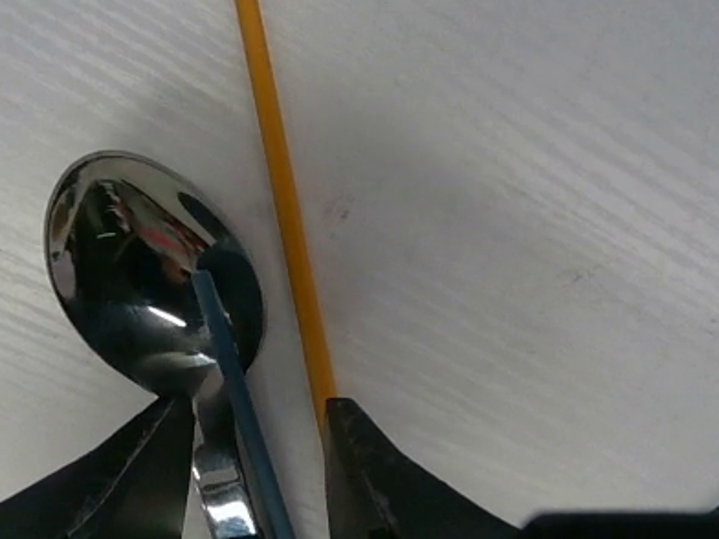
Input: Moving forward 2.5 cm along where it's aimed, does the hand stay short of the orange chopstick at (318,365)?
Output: No
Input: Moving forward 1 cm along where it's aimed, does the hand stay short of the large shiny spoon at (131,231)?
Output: Yes
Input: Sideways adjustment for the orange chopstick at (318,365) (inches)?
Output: The left-right offset of the orange chopstick at (318,365) with respect to the end effector is 0.5 in right.
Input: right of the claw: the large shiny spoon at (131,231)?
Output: No
